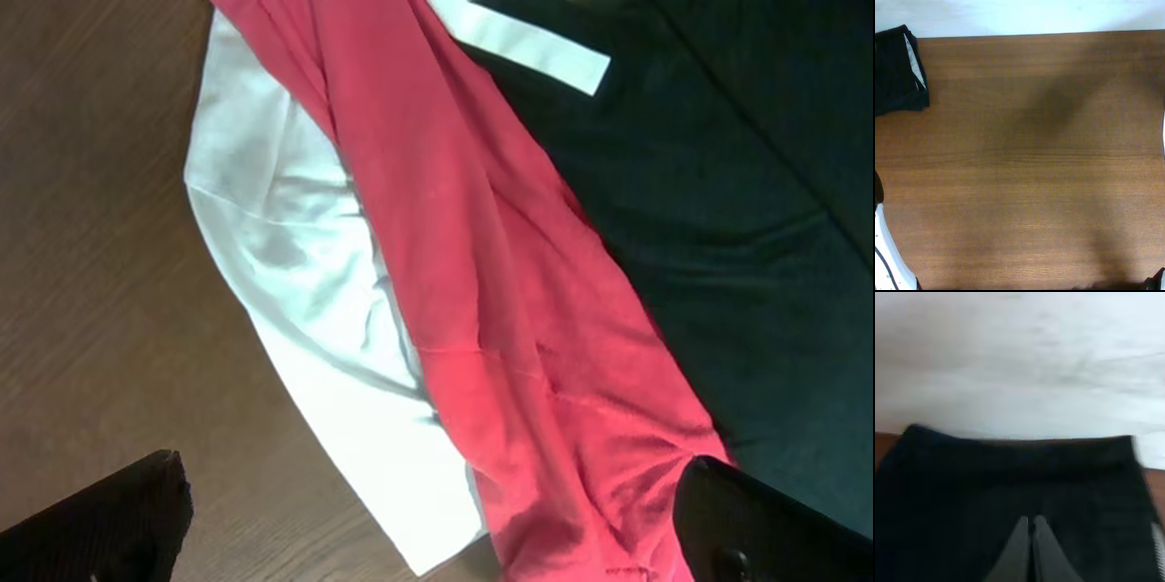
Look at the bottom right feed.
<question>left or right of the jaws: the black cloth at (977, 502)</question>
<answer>Confirmed: left.</answer>
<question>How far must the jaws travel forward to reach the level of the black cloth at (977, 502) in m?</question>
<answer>The black cloth at (977, 502): 0.135 metres.</answer>
